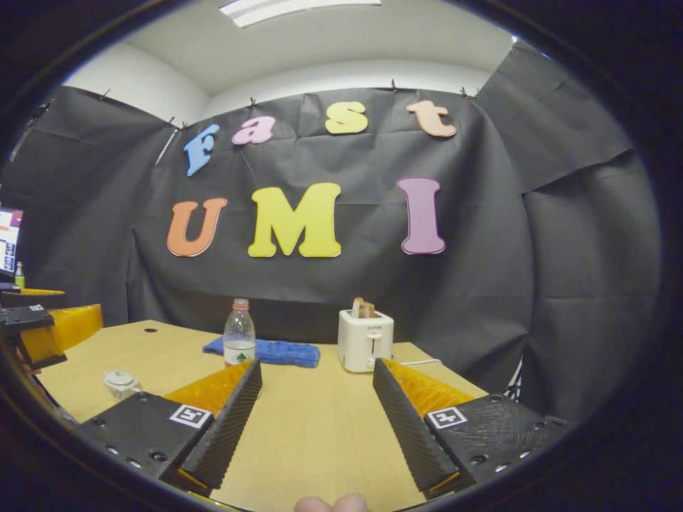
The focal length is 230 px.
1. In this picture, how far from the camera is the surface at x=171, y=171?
~101.3 centimeters.
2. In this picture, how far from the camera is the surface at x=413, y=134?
~84.6 centimeters.
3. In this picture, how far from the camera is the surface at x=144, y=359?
~37.9 centimeters.
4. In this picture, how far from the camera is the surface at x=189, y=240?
~86.0 centimeters.
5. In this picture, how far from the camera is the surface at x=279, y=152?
~91.2 centimeters.
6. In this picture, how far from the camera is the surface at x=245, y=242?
~82.1 centimeters.
